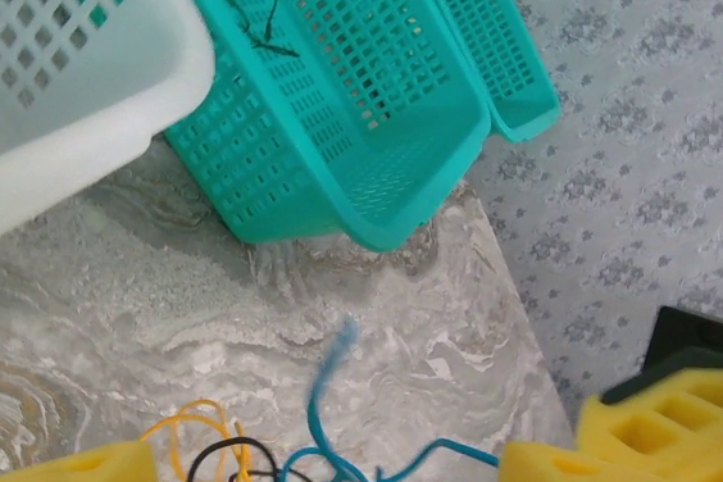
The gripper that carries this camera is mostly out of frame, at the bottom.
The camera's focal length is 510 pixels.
Operator: From fingertips to the white basket at pixel 44,77, what's the distance?
A) 40.3cm B) 21.1cm C) 77.1cm
Robot: B
Operator: Forward distance along the gripper's axis, fingertips to the teal basket at pixel 342,119?
A) 69.3cm B) 38.8cm
Robot: B
Operator: Relative to my gripper, is the teal basket at pixel 342,119 on the left or the right?
A) right B) left
Robot: A
